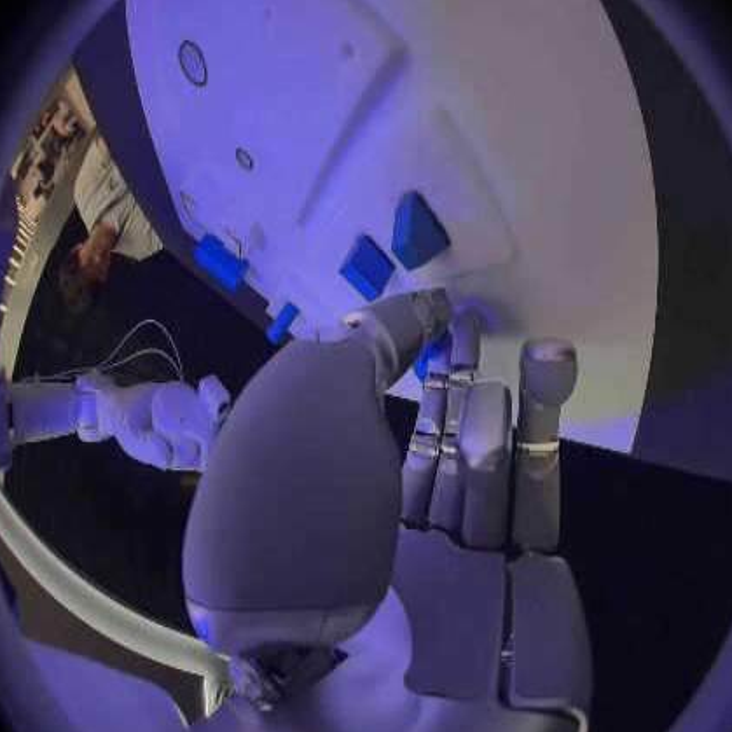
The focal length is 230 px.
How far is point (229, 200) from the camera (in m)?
0.134
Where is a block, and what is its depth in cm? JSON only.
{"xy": [418, 233], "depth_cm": 7.3}
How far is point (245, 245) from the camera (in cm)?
15.9
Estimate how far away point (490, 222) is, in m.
0.068
